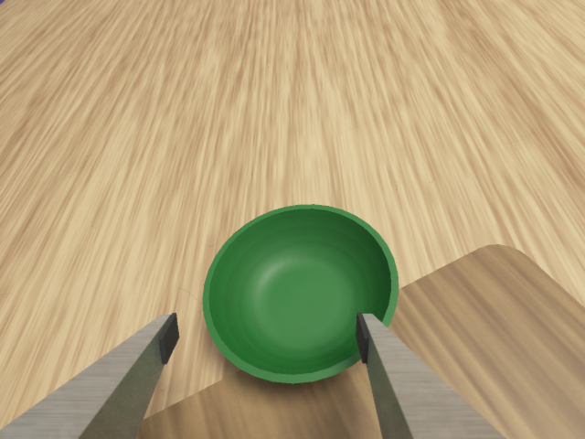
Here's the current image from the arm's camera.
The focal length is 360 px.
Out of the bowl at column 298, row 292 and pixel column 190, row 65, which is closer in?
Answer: Going with the bowl at column 298, row 292.
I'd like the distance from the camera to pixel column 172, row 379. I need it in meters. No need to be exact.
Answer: 0.17 m.
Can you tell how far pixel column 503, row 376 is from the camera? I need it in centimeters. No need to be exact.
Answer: Approximately 14 cm.
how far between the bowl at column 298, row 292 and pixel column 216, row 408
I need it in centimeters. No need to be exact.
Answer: Roughly 6 cm in a straight line.
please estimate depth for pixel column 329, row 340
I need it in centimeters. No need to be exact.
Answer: 16 cm or so.
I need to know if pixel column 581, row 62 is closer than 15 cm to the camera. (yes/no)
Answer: No
